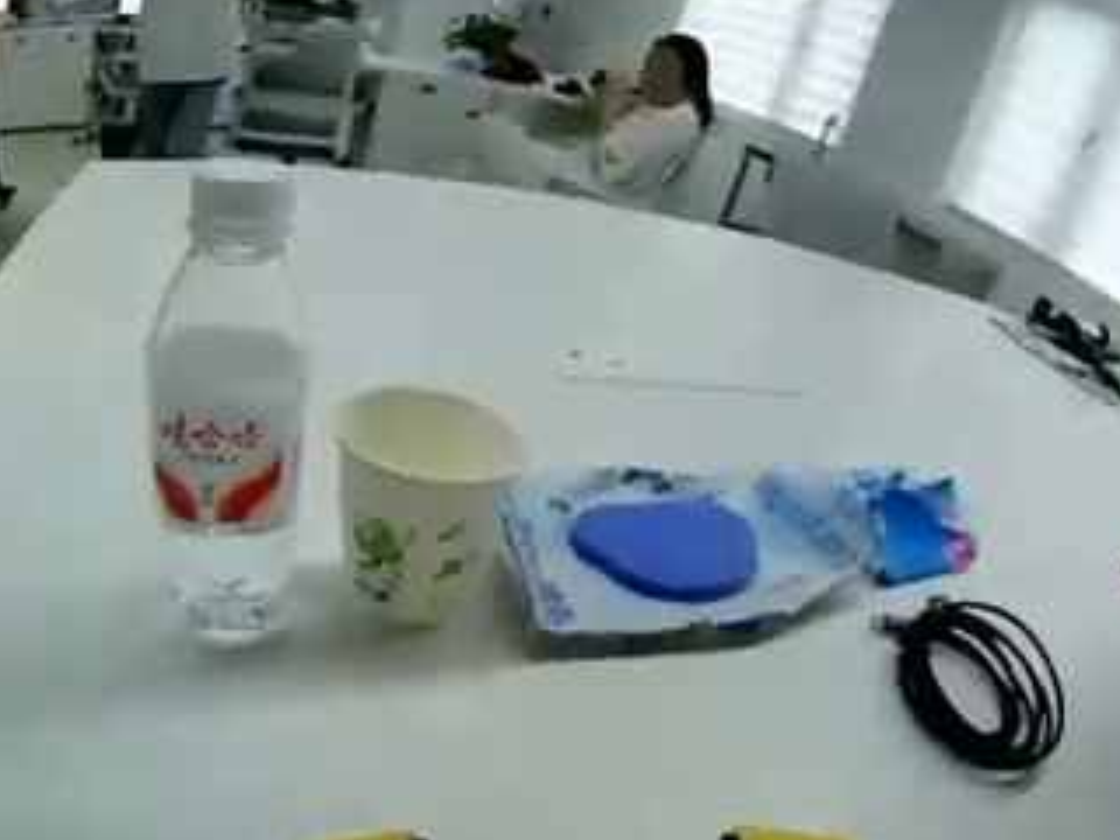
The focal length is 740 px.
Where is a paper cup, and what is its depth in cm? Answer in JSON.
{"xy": [435, 484], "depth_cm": 25.6}
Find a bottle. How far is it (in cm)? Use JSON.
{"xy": [225, 358], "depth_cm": 20.0}
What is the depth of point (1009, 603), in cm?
46.1
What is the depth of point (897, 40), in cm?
271.6
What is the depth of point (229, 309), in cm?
19.7
